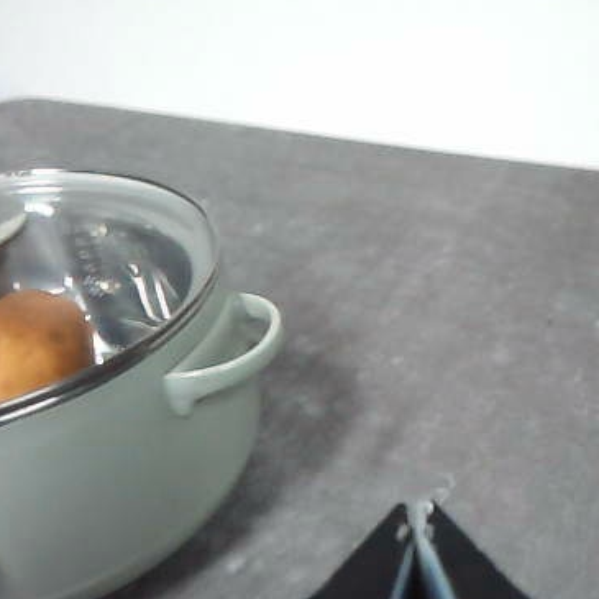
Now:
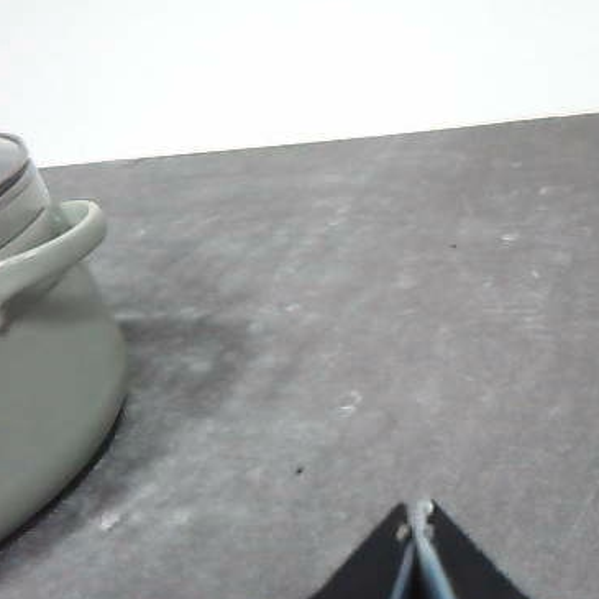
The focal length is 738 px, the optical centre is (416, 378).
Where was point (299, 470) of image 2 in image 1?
hidden
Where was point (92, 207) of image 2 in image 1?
[275, 316]
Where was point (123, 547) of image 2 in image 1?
[248, 595]
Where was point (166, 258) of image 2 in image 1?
[280, 269]
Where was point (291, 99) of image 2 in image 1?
[409, 105]
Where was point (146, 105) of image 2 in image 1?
[269, 80]
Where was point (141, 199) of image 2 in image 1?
[255, 184]
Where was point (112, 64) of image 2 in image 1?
[243, 35]
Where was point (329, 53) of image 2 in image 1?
[456, 71]
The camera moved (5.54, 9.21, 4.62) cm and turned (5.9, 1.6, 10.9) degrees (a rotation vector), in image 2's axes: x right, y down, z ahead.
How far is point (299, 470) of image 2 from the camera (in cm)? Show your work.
In image 1: hidden, so can't triangulate
Depth ≈ 34.1 cm
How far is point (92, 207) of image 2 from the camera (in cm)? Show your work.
In image 1: (275, 316)
Lens distortion: small
Corrected for the turn = (275, 316) rotated by (-5.9, -1.6, -10.9) degrees = (252, 421)
Parallax in y = 421 - 207 = 214 px
Pixels from centre = 421 - 378 = 43 px
Depth = (focal length · move down - pixels from centre · move ahead) / parallax = (738 · 9.21 - 43 · 4.62) / 214 = (6796.98 - 198.66) / 214 = 6598.32 / 214 = 30.8 cm
